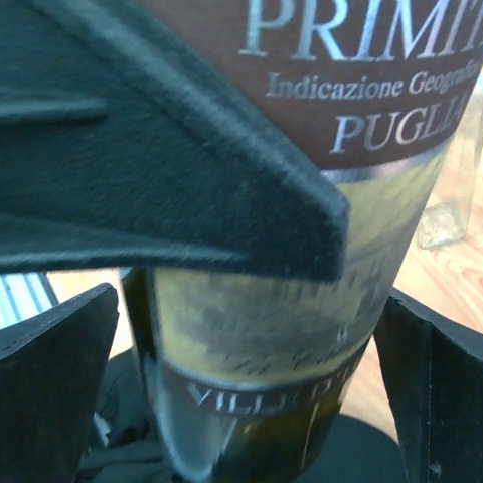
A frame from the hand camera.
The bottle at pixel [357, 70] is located 10.6 cm from the end effector's fingertips.
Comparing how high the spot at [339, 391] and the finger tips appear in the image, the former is lower.
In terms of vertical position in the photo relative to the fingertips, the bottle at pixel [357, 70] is further up.
